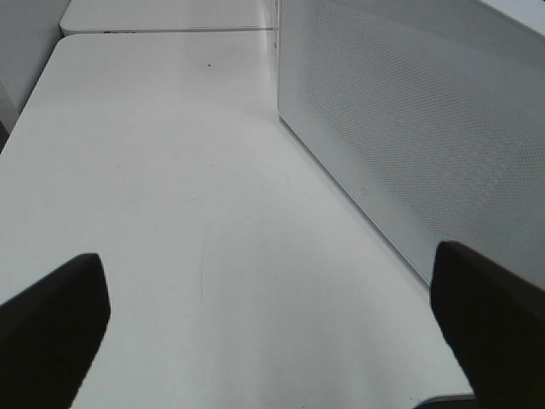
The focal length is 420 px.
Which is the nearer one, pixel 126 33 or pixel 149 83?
pixel 149 83

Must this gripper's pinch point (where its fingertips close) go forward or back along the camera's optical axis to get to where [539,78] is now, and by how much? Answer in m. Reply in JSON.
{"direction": "forward", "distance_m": 0.113}

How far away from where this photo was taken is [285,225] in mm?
455

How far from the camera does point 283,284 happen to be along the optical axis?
1.342 feet

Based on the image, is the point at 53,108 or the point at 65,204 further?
the point at 53,108

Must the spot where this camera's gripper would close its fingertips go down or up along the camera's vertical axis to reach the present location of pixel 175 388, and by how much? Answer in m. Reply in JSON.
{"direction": "down", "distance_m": 0.135}

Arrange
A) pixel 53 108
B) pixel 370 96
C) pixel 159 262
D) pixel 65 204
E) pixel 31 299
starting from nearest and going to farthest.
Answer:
pixel 31 299 < pixel 370 96 < pixel 159 262 < pixel 65 204 < pixel 53 108

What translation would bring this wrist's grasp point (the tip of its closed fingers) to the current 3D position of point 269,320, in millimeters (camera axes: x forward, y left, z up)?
(264, 1, -91)

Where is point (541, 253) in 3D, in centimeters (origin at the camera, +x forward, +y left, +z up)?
(27.6, -17.6, -4.4)

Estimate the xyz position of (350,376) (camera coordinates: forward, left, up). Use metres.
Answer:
(0.355, -0.067, -0.159)

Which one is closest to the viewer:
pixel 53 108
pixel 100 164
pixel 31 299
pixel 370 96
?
pixel 31 299

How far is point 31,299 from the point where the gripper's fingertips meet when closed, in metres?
0.060

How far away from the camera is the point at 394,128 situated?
0.361 meters

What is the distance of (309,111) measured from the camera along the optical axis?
482mm

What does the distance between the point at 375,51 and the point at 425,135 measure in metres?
0.080

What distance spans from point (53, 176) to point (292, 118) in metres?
0.295

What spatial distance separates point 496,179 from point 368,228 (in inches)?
7.07

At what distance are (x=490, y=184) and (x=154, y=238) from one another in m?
0.317

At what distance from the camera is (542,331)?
0.078 m

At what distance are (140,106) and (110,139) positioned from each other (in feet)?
0.238

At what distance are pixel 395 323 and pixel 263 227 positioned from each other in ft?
0.525

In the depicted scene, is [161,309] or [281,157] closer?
[161,309]

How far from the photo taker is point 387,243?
0.441 meters

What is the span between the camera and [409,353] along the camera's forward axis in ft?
1.207

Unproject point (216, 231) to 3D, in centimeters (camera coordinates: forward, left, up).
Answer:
(44.8, 5.8, -4.9)

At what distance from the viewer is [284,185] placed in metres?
0.491

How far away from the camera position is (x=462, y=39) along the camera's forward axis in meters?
0.269
